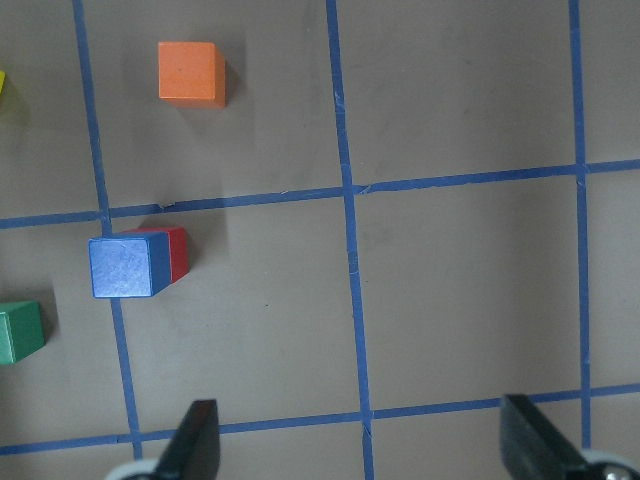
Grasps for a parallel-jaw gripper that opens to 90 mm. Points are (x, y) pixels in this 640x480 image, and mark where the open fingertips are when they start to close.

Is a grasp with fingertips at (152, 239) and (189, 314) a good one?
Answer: No

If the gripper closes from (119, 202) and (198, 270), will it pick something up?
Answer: No

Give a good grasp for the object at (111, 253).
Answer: [[109, 223], [163, 298]]

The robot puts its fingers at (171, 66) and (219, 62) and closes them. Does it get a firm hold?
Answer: No

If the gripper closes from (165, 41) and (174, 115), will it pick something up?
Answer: Yes

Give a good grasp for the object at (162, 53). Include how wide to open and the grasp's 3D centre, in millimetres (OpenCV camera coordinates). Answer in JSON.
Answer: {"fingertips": [[157, 78], [233, 79]], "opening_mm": 71, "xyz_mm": [-118, -150, 432]}

